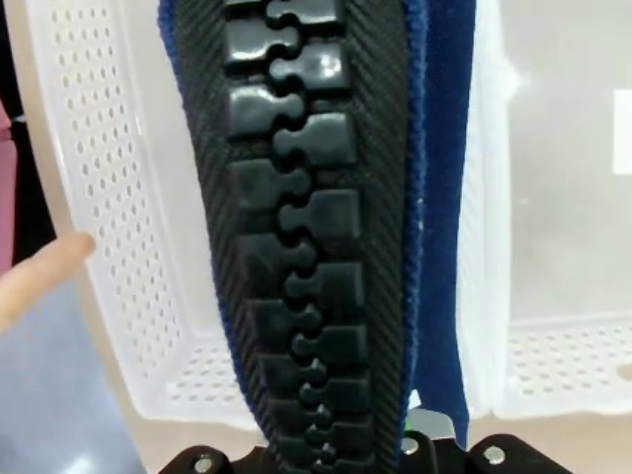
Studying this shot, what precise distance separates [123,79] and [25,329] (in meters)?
1.603

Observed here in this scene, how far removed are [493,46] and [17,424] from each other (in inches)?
86.55

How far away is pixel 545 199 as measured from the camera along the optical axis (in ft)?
0.987

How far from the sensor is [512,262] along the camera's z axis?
318mm

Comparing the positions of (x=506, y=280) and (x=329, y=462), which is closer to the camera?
(x=329, y=462)

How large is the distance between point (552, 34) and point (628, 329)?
7.56 inches

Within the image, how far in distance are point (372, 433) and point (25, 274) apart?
18.2cm

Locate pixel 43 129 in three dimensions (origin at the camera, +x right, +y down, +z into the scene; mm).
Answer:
(-185, -73, 329)

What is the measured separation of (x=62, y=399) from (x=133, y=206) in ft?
5.534

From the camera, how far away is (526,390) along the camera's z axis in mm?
282

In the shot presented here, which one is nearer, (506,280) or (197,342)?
(506,280)

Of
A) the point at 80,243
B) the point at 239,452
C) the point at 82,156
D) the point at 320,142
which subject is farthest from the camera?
the point at 239,452

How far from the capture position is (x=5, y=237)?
0.425m

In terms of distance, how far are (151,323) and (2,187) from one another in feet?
0.702

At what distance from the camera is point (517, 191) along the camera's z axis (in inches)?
11.88

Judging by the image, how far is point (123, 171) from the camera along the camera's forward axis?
0.305m

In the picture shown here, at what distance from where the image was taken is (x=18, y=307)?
19.7 cm

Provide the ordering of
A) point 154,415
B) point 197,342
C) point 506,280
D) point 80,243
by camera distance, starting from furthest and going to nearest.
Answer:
point 197,342
point 154,415
point 506,280
point 80,243

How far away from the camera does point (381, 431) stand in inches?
2.68

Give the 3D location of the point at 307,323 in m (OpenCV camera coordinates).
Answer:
(-0.001, 0.010, 0.060)

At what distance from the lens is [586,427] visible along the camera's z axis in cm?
36.2

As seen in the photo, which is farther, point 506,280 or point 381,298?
point 506,280

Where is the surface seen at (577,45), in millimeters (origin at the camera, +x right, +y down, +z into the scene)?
(148, -108, 266)
